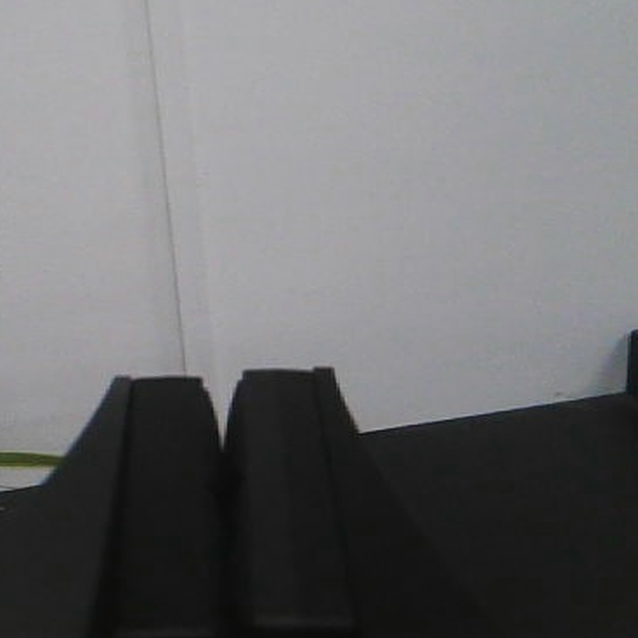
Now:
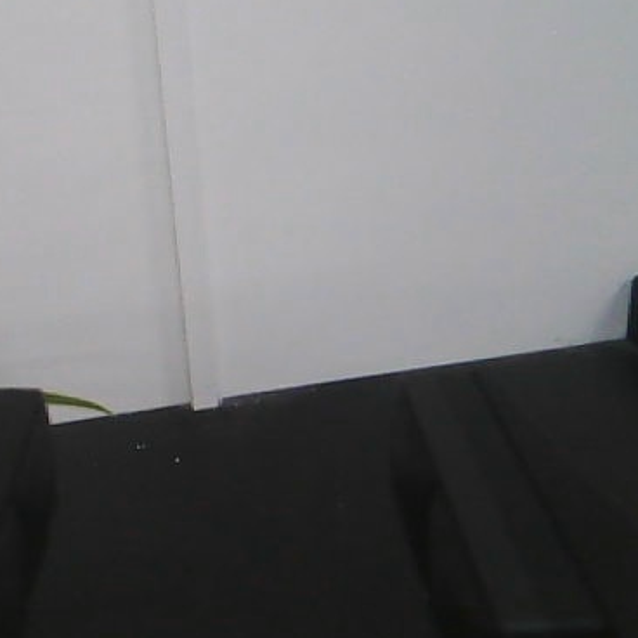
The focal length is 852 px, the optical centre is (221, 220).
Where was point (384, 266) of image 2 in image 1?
[383, 323]
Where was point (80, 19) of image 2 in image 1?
[84, 89]
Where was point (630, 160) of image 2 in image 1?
[622, 216]
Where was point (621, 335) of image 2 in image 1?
[621, 389]
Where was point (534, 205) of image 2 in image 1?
[530, 261]
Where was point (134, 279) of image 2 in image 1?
[137, 339]
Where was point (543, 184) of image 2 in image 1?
[538, 241]
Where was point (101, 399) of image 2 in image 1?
hidden
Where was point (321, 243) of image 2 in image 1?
[321, 301]
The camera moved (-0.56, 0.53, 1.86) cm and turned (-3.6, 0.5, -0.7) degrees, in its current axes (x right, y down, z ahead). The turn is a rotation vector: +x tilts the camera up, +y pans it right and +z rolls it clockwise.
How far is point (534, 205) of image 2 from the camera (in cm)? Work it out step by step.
In image 1: (530, 261)
Lens distortion: small
With the camera's turn undone = (530, 261) rotated by (3.6, -0.5, 0.7) degrees = (521, 211)
Shift in x = 521 - 534 = -13 px
Pixels from centre = 521 - 221 = 300 px
Depth = (focal length * move right - pixels from centre * move ahead) / shift = (852 * (-0.56) - 300 * 1.86) / (-13) = (-477.12 - 558) / (-13) = -1035.12 / (-13) = 79.6 cm
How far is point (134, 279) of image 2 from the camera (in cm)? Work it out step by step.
In image 1: (137, 339)
Lens distortion: small
With the camera's turn undone = (137, 339) rotated by (3.6, -0.5, 0.7) degrees = (129, 284)
Shift in x = 129 - 134 = -5 px, too small to triangulate
Depth ≈ 76.8 cm
